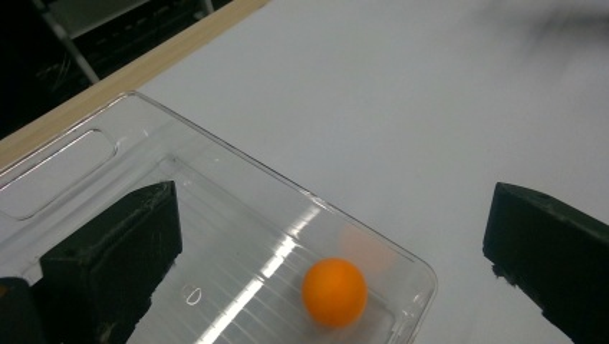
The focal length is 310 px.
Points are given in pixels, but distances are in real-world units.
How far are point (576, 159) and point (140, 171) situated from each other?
396 millimetres

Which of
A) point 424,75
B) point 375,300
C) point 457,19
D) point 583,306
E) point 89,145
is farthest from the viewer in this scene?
point 457,19

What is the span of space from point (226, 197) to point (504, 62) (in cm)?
34.5

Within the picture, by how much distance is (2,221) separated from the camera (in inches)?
10.89

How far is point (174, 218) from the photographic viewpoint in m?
0.08

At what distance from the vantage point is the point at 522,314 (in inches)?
7.91

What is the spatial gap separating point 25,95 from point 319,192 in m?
1.36

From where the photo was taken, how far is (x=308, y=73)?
372 mm

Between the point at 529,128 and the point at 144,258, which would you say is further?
the point at 529,128

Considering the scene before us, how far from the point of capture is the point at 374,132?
1.006ft

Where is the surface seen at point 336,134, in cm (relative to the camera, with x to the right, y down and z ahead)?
(3.2, -3.8, 30.9)

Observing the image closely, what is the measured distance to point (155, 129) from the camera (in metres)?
0.34

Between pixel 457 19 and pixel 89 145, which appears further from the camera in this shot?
pixel 457 19

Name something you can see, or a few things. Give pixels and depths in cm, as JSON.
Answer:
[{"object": "ball", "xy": [333, 293], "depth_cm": 17.7}]

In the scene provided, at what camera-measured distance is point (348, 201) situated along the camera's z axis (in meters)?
0.26

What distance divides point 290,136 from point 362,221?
11.4 centimetres

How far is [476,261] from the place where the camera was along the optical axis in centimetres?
22.3

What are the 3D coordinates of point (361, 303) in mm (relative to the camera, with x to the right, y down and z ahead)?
(33, 77, 182)
